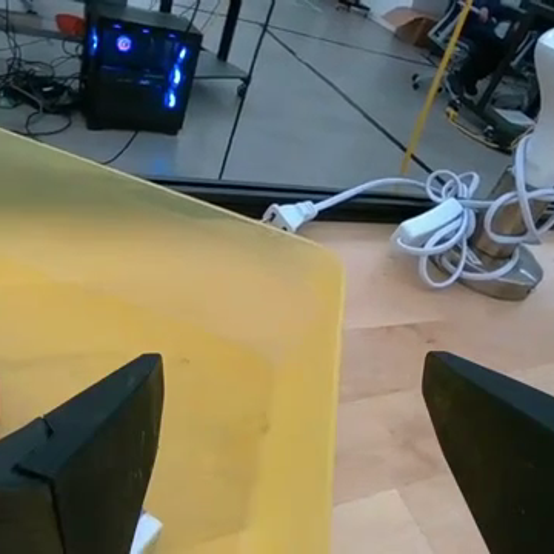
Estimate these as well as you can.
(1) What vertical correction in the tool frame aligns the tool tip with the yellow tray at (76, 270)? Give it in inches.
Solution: Shift 1.1 in down.
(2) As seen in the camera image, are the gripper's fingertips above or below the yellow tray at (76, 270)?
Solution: In the camera image, the gripper's fingertips are below the yellow tray at (76, 270).
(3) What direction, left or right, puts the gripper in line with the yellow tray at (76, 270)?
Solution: left
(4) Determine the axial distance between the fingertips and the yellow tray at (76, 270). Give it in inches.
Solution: 5.9 in from the fingertips.
